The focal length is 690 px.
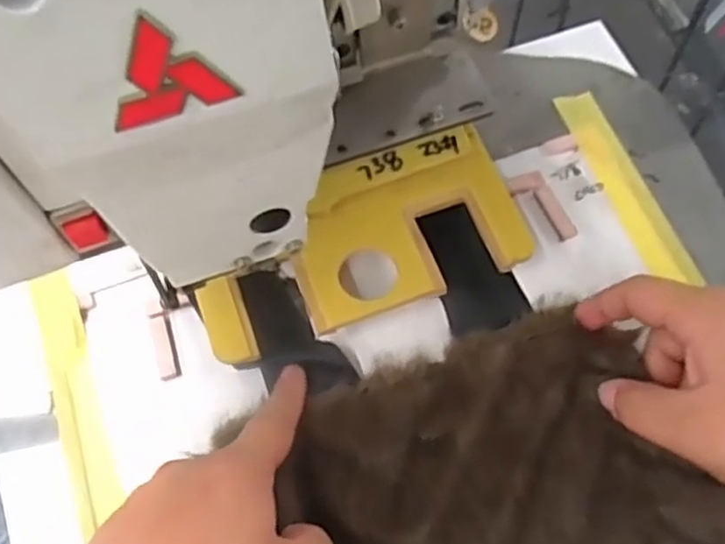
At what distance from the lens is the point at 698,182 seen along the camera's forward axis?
418 mm

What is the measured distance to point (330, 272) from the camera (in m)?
0.380

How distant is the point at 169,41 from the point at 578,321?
251mm

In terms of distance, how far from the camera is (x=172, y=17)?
19.0 centimetres

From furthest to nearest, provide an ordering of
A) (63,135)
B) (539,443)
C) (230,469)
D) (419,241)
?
1. (419,241)
2. (539,443)
3. (230,469)
4. (63,135)

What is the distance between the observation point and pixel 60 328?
390mm

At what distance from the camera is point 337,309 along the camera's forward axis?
370 millimetres

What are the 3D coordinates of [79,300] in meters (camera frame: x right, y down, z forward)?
(-0.163, 0.017, 0.398)

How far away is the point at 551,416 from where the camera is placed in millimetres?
342

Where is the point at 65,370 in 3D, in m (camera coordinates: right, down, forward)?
(-0.164, 0.055, 0.378)

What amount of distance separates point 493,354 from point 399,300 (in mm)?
58

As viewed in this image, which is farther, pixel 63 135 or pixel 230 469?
pixel 230 469

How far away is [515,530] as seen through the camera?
0.318m

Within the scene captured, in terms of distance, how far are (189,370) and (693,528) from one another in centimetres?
26.5

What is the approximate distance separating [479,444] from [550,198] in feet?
0.520

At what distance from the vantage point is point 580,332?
1.183ft

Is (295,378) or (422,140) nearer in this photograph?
(295,378)

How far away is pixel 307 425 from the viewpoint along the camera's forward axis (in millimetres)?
340

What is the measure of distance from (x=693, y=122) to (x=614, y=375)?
0.607 feet

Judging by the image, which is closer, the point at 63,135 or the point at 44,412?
the point at 63,135

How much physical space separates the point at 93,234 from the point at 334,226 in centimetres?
15.6

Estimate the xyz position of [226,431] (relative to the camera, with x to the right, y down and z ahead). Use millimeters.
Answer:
(-68, 81, 343)

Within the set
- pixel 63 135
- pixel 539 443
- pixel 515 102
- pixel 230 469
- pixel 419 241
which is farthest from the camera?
pixel 515 102
